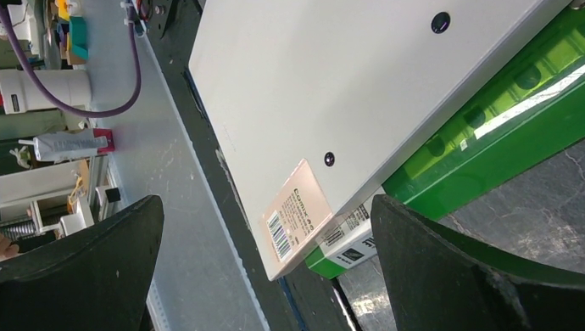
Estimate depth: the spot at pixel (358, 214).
216mm
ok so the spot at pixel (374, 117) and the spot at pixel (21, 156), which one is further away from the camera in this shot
the spot at pixel (21, 156)
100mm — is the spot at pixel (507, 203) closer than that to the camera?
no
